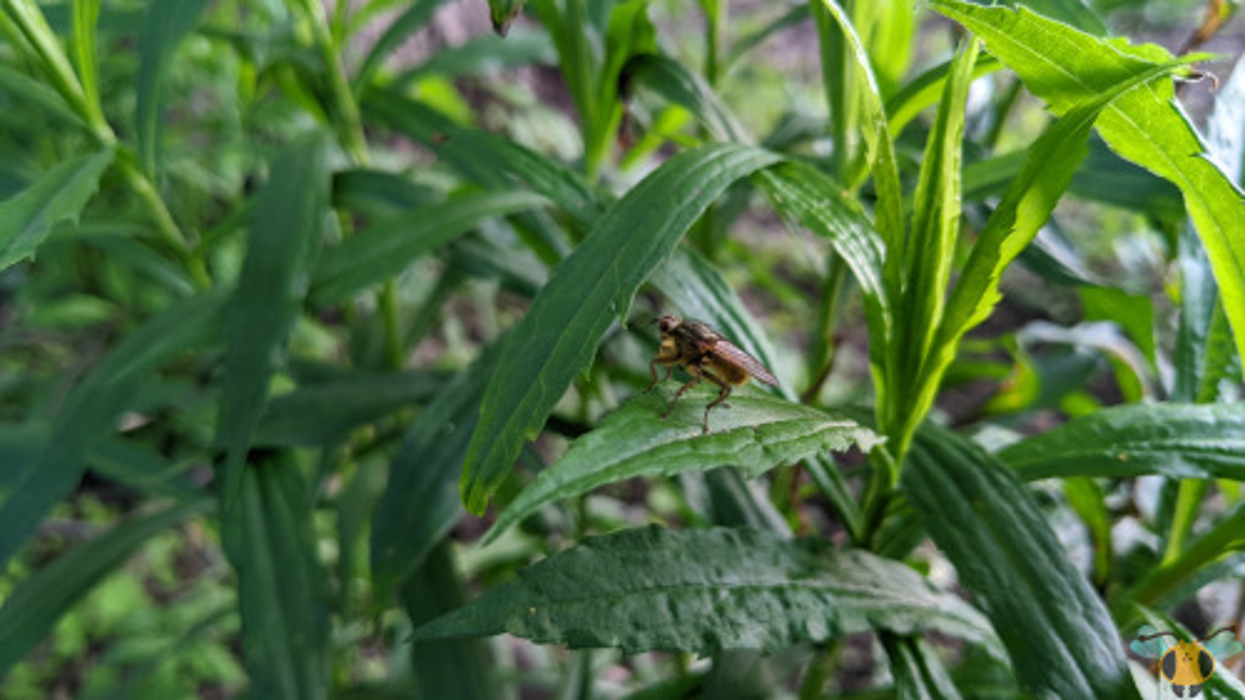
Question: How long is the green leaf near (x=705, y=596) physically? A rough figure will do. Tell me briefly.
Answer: Around 2 inches, longest side.

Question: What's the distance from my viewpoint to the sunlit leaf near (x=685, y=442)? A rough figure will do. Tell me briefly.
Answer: 4 inches.

